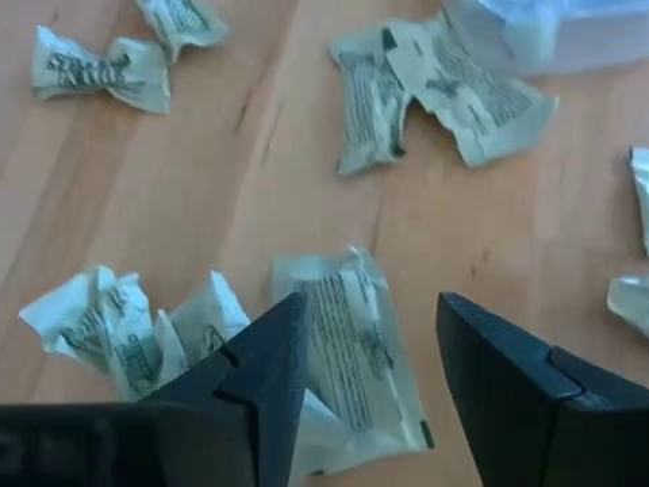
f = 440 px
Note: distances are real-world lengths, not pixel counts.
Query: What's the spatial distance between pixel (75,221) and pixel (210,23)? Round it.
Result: 0.08 meters
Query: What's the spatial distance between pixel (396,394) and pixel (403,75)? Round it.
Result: 0.10 meters
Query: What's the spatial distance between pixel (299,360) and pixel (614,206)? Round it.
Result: 0.10 meters
